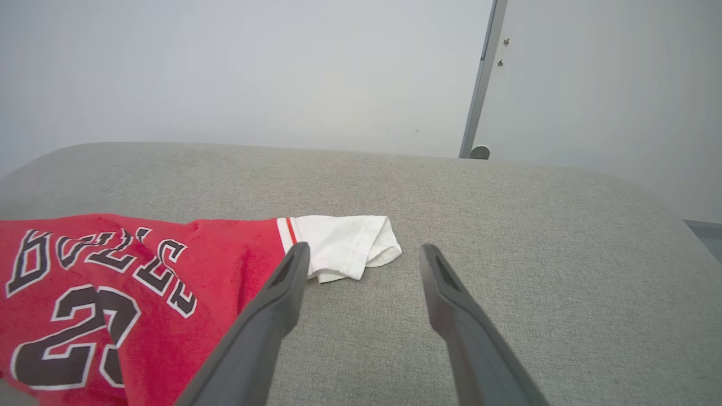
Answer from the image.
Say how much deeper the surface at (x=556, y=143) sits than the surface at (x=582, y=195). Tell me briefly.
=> The surface at (x=556, y=143) sits 0.290 m further back.
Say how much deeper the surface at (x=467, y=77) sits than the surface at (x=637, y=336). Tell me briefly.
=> The surface at (x=467, y=77) sits 0.308 m further back.
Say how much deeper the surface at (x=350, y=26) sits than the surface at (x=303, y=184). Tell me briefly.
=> The surface at (x=350, y=26) sits 0.135 m further back.
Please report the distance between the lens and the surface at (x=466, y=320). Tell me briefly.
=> It's 0.074 m away.
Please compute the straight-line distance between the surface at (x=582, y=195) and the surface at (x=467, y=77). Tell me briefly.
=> Somewhere around 0.306 m.
